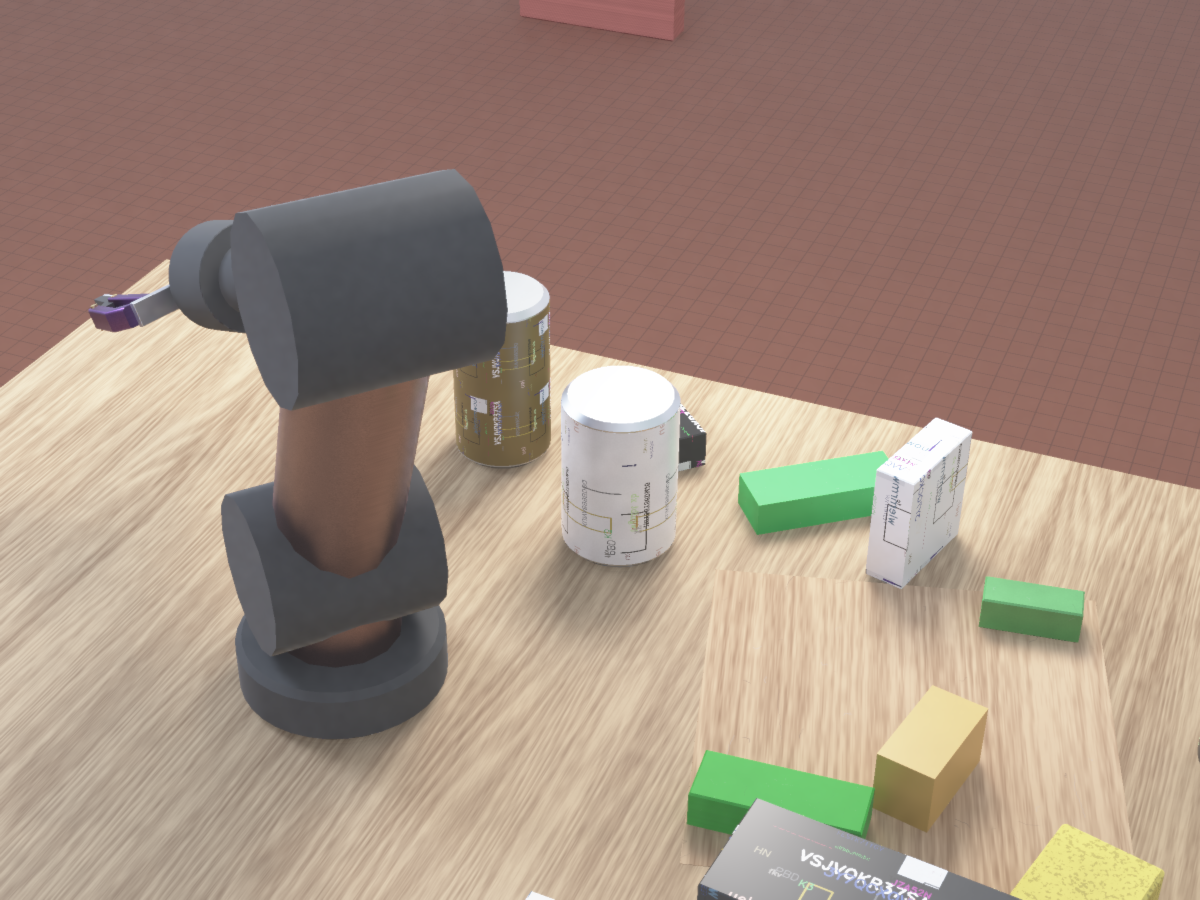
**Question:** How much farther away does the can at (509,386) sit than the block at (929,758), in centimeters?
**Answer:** ~24.9 centimetres

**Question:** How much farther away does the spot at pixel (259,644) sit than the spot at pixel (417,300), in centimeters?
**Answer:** ~22.3 centimetres

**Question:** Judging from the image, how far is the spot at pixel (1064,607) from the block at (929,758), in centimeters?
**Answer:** ~18.3 centimetres

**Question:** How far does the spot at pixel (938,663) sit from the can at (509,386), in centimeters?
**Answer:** ~33.6 centimetres

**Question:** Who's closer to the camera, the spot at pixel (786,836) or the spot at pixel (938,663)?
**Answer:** the spot at pixel (786,836)

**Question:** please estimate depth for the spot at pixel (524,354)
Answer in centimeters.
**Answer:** ~122.8 centimetres

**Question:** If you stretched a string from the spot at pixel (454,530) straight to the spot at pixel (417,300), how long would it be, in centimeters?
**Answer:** ~40.9 centimetres

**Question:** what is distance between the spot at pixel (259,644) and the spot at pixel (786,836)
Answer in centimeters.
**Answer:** ~33.3 centimetres

